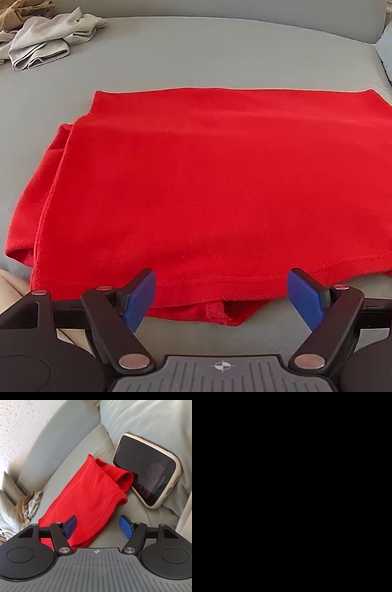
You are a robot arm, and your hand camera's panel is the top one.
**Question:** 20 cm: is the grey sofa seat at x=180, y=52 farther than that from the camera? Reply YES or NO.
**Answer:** YES

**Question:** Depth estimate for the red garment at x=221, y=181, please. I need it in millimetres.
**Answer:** 239 mm

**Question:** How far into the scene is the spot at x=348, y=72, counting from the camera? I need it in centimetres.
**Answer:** 41.3 cm

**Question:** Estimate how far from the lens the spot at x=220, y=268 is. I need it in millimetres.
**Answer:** 193 mm

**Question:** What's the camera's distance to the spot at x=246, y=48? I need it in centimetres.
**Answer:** 43.6 cm

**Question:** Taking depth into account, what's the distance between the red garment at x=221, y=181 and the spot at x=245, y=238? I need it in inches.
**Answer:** 2.1 in

